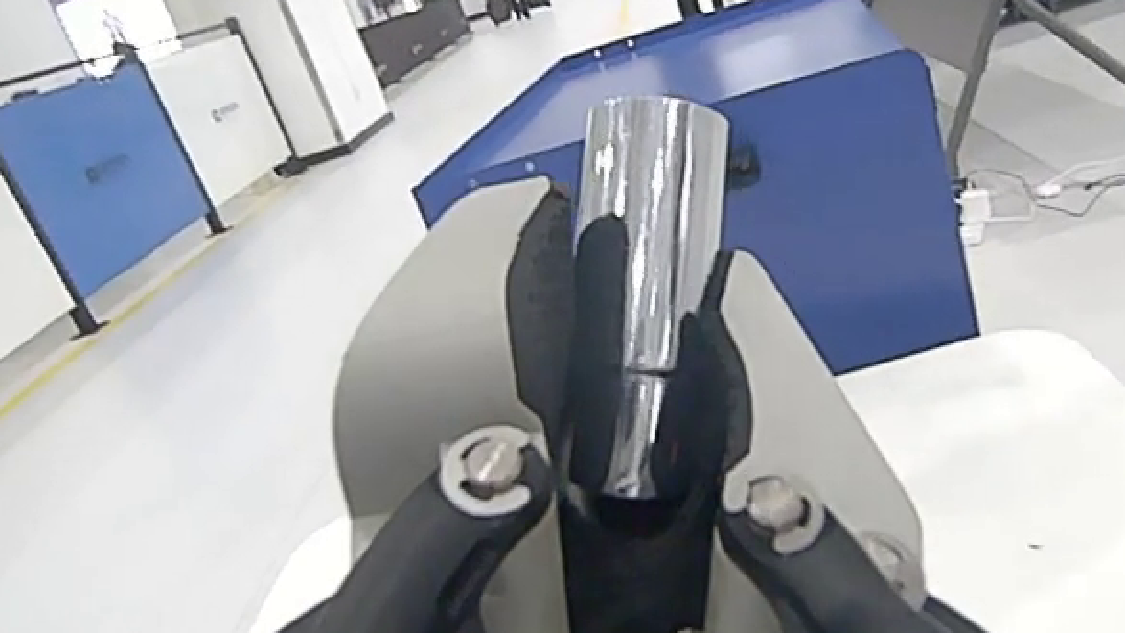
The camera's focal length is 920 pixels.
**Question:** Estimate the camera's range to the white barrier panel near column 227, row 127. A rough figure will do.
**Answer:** ~5856 mm.

